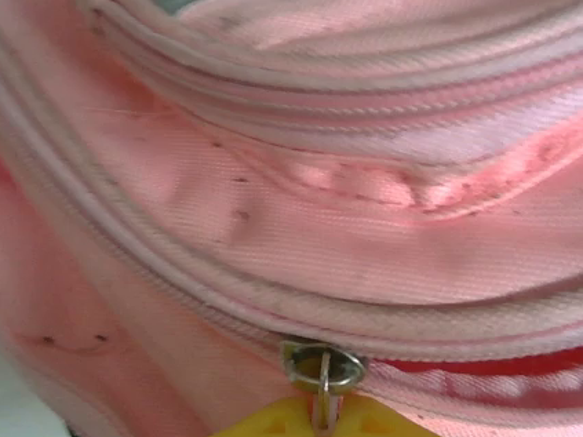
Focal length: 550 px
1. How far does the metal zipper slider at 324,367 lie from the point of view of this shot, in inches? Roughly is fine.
approximately 3 inches
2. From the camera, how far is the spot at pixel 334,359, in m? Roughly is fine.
approximately 0.09 meters
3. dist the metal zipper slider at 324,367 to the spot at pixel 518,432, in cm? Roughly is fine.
approximately 4 centimeters
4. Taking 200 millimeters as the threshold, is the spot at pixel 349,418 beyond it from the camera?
no
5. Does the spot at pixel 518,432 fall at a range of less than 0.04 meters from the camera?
no
